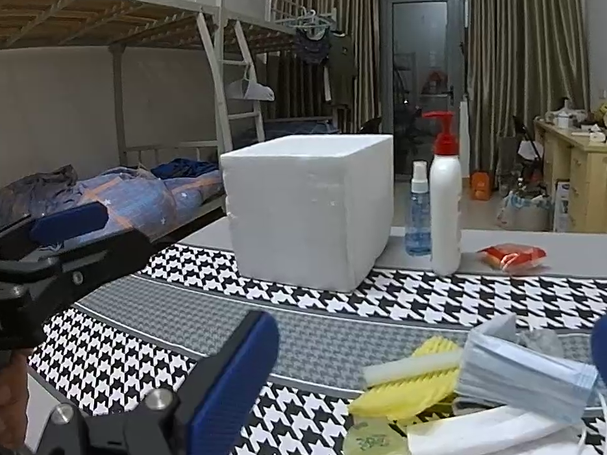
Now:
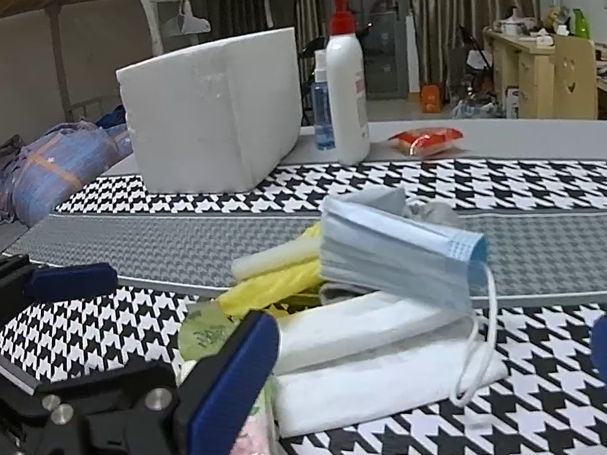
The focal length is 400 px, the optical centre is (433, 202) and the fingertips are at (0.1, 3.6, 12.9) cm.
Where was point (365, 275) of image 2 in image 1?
[496, 393]
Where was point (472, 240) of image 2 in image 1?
[593, 373]
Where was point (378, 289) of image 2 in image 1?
[505, 404]
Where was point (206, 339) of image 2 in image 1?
[366, 444]
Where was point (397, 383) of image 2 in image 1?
out of view
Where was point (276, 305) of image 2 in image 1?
[419, 414]
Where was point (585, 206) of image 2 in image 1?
out of view
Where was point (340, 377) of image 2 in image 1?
out of view
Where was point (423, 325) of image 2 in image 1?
[539, 433]
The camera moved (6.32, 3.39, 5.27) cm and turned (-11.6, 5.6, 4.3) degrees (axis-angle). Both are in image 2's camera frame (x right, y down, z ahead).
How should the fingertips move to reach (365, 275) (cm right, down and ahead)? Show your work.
In image 1: (496, 393)
Lens distortion: too large to triangulate
Depth by eye ≈ 21.6 cm
Right of the camera = (x − centre x) × depth ÷ focal length = (365 − 433) × 21.6 ÷ 400 = -3.7 cm
Down from the camera = (y − centre y) × depth ÷ focal length = (275 − 202) × 21.6 ÷ 400 = 3.9 cm
Offset = (right, down, depth) − fingertips = (-3.7, 3.9, 21.6) − (0.1, 3.6, 12.9) = (-3.8, 0.3, 8.7) cm
Between the fingers? no
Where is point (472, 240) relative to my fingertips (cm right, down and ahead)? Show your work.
In image 1: (593, 373)
Lens distortion: too large to triangulate
Depth by eye ≈ 18.4 cm
Right of the camera = (x − centre x) × depth ÷ focal length = (472 − 433) × 18.4 ÷ 400 = 1.8 cm
Down from the camera = (y − centre y) × depth ÷ focal length = (240 − 202) × 18.4 ÷ 400 = 1.7 cm
Offset = (right, down, depth) − fingertips = (1.8, 1.7, 18.4) − (0.1, 3.6, 12.9) = (1.7, -1.9, 5.5) cm
Between the fingers? no
